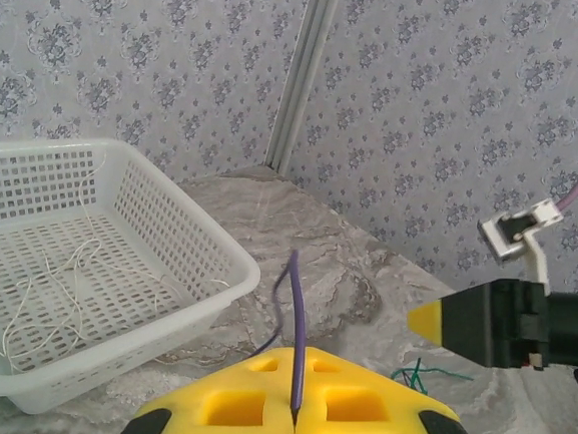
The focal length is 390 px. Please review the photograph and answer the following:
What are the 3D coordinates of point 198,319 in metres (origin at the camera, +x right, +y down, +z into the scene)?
(-0.081, 0.091, 0.349)

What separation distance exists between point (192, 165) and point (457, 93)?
502 millimetres

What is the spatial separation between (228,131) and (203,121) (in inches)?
3.03

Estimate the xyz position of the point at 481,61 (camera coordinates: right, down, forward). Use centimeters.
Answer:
(31.7, -25.6, 64.5)

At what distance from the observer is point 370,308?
58.5cm

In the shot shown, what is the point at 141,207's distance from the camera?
0.546 metres

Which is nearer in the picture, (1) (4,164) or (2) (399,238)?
(1) (4,164)

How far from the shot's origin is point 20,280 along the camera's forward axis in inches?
17.46

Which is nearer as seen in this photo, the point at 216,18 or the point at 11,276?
the point at 11,276

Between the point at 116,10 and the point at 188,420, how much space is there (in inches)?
23.08

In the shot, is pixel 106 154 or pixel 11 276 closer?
pixel 11 276

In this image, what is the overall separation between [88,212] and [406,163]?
1.857ft

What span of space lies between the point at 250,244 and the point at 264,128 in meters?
0.345

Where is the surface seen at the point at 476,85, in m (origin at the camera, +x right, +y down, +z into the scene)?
(0.314, -0.220, 0.658)

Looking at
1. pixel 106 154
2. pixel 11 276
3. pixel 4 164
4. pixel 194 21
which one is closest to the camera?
pixel 11 276

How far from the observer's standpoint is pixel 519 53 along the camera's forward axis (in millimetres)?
610

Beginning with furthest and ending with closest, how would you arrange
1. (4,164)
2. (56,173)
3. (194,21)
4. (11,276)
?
(194,21)
(56,173)
(4,164)
(11,276)

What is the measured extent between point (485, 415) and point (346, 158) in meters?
0.538

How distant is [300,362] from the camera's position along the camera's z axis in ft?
0.259

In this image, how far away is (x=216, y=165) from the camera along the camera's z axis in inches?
32.57

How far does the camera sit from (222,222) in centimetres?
66.9

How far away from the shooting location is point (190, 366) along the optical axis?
0.421 metres

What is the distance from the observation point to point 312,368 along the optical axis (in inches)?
3.16
